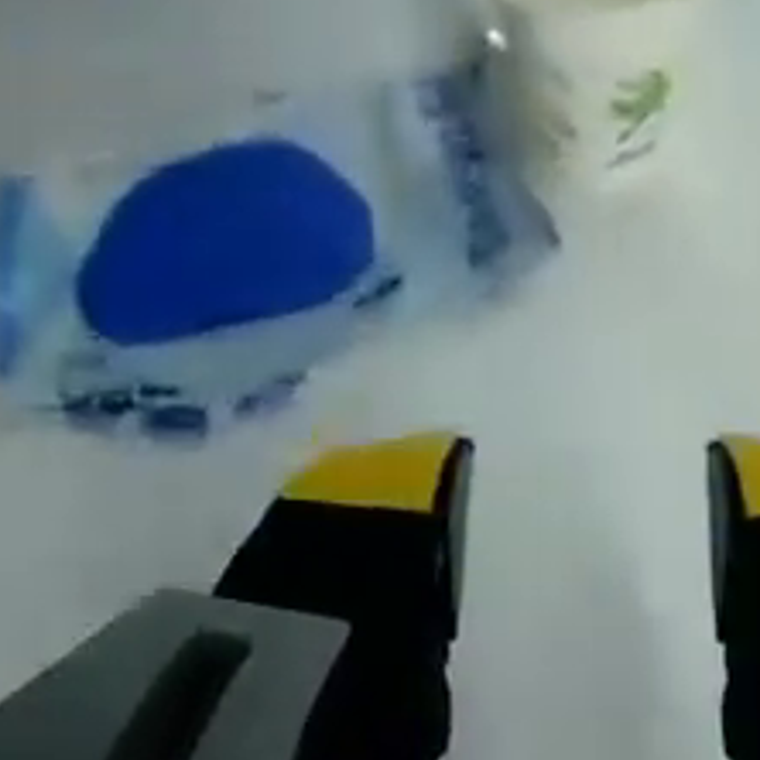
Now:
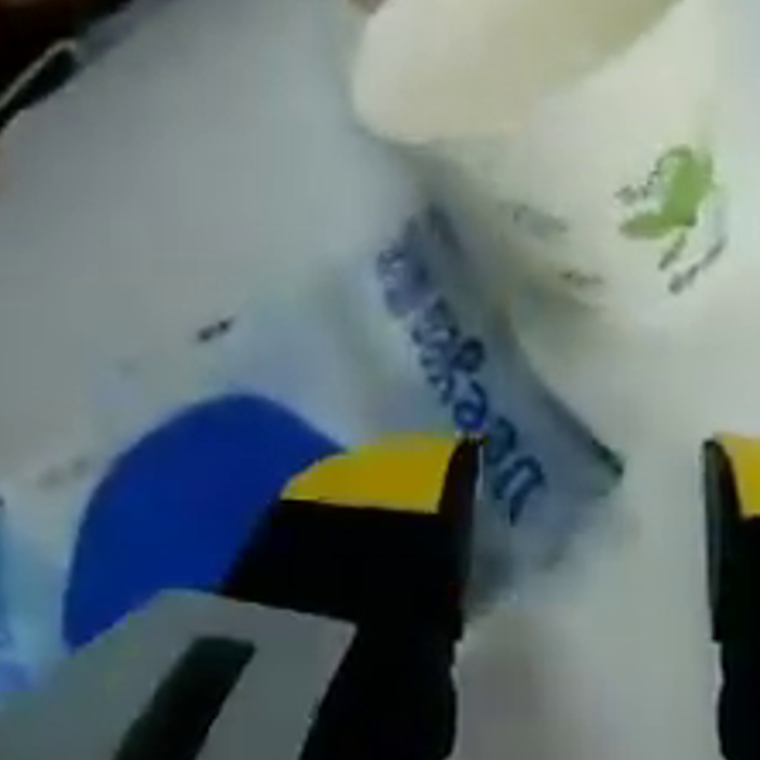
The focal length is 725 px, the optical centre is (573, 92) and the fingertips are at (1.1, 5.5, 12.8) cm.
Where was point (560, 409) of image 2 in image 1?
[532, 201]
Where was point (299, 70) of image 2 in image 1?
out of view
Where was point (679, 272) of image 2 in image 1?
[625, 150]
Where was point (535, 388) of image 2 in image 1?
[515, 189]
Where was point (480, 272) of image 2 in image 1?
[496, 108]
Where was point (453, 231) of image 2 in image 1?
[484, 77]
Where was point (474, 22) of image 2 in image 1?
out of view
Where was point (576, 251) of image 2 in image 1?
[575, 109]
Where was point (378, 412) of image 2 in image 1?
[397, 181]
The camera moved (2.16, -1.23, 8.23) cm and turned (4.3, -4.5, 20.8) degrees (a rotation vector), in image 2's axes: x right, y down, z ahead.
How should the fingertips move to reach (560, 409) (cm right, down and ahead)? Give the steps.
Match in image 1: (532, 201)
Lens distortion: too large to triangulate
Depth ≈ 13.0 cm
Right of the camera ≈ -0.3 cm
Down from the camera ≈ 6.1 cm
Offset = (right, down, depth) - fingertips = (-0.3, 6.1, 13.0) - (1.1, 5.5, 12.8) = (-1.4, 0.6, 0.2) cm
If I closed now, would that point be between the fingertips? yes
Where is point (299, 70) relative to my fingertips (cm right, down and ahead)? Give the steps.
Match in image 1: out of view, so can't triangulate
Depth ≈ 31.7 cm
Right of the camera ≈ -12.6 cm
Down from the camera ≈ -1.0 cm
Offset = (right, down, depth) - fingertips = (-12.6, -1.0, 31.7) - (1.1, 5.5, 12.8) = (-13.7, -6.5, 18.9) cm
If I closed now, would that point be between the fingertips? no
